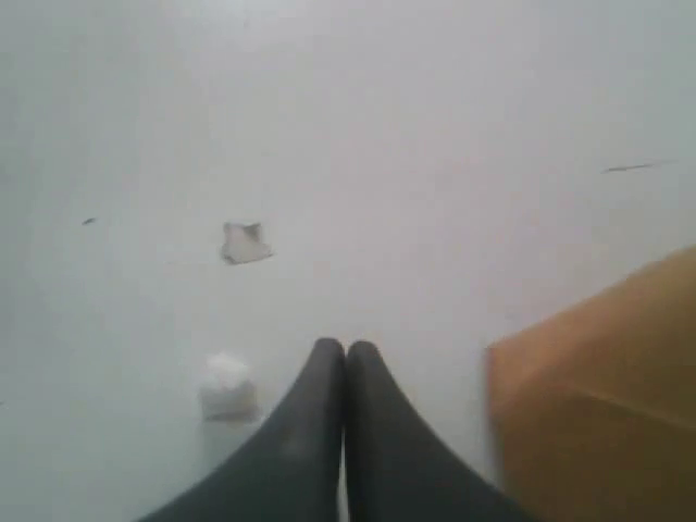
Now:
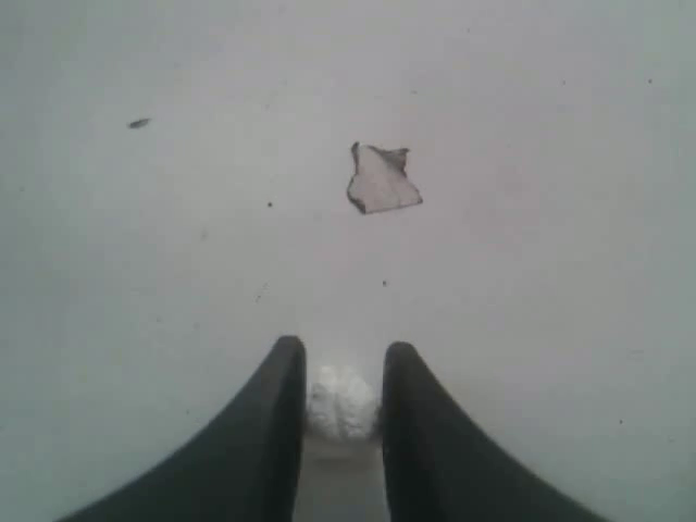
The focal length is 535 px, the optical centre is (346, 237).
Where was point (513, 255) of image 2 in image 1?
[333, 283]
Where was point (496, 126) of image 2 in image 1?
[322, 204]
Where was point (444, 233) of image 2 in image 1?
[287, 273]
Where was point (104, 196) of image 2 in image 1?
[67, 267]
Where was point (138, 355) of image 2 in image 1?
[86, 362]
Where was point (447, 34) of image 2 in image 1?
[290, 150]
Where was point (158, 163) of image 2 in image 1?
[101, 245]
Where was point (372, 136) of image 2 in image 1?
[240, 217]
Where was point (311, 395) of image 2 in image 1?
[197, 380]
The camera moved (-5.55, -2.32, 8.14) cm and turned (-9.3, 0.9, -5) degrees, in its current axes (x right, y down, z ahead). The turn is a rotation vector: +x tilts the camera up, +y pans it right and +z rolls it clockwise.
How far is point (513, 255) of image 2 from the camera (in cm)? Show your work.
Same point in image 1: (333, 283)
Lens distortion: small
With the camera's turn undone = (333, 283) rotated by (9.3, -0.9, 5) degrees = (324, 194)
Parallax in x = 324 − 513 = -189 px
Pixels from centre = 324 − 346 = -22 px
Depth = (focal length × move right − pixels from centre × move ahead) ÷ parallax = (535 × (-5.55) − (-22) × 8.14) ÷ (-189) = (-2969.25 − (-179.08)) ÷ (-189) = -2790.17 ÷ (-189) = 14.8 cm
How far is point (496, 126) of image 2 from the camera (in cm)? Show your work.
Same point in image 1: (322, 204)
Lens distortion: small
With the camera's turn undone = (322, 204) rotated by (9.3, -0.9, 5) degrees = (320, 113)
Parallax in x = 320 − 496 = -176 px
Pixels from centre = 320 − 346 = -26 px
Depth = (focal length × move right − pixels from centre × move ahead) ÷ parallax = (535 × (-5.55) − (-26) × 8.14) ÷ (-176) = (-2969.25 − (-211.64)) ÷ (-176) = -2757.61 ÷ (-176) = 15.7 cm
